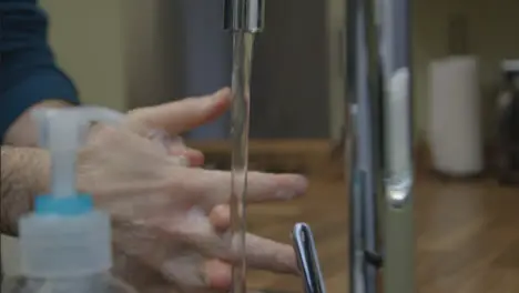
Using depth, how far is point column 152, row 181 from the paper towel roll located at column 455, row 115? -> about 6.6 feet
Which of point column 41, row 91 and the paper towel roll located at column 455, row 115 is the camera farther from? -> the paper towel roll located at column 455, row 115
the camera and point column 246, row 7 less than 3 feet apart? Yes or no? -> no
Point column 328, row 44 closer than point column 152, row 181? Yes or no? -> no
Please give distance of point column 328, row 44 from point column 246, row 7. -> about 8.4 feet
